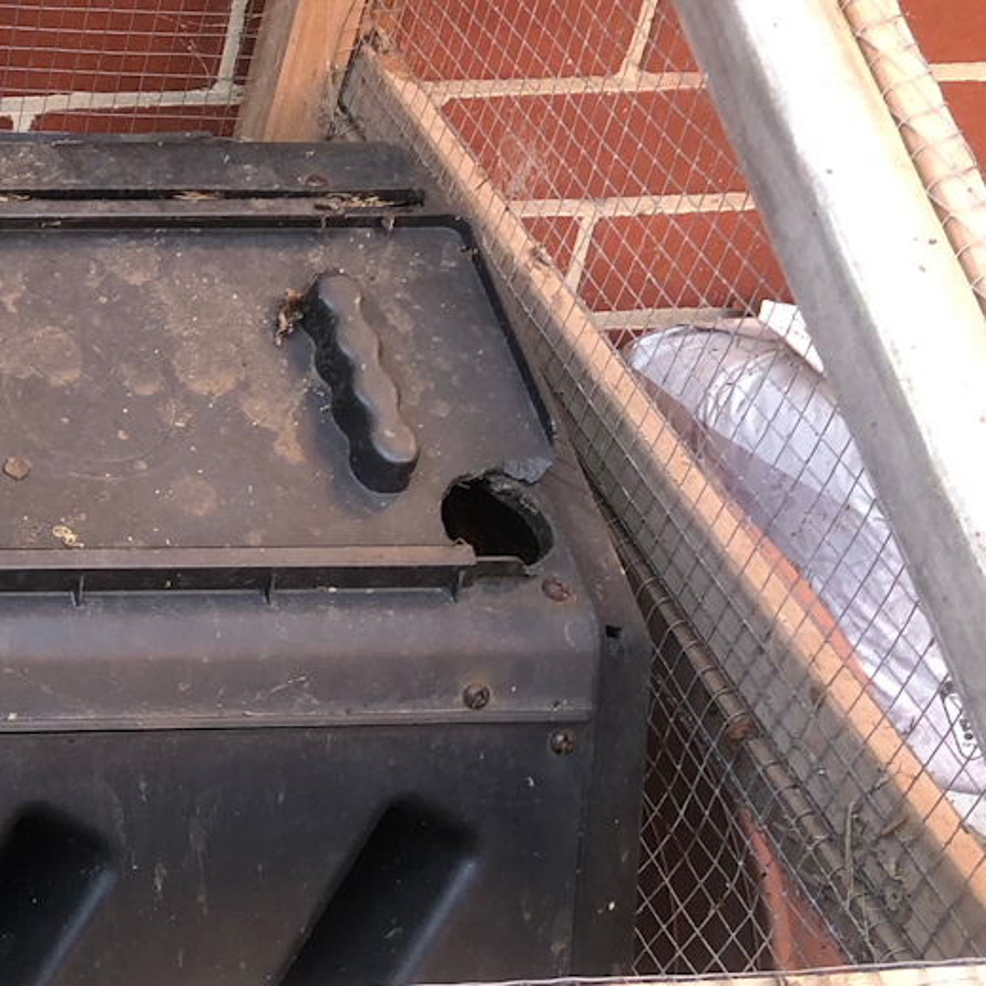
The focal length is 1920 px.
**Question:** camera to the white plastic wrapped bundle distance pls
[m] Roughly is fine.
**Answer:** Looks like 1.49 meters.

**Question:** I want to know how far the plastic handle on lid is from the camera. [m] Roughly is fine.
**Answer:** Looks like 1.12 meters.

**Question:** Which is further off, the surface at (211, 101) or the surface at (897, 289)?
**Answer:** It would be the surface at (211, 101).

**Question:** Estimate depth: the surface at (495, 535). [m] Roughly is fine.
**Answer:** 1.18 meters.

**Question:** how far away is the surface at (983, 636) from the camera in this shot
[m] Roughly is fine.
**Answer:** 0.86 meters or so.

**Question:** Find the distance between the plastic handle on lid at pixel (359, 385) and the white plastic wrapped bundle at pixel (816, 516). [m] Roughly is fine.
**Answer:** Straight line: 0.50 meters.

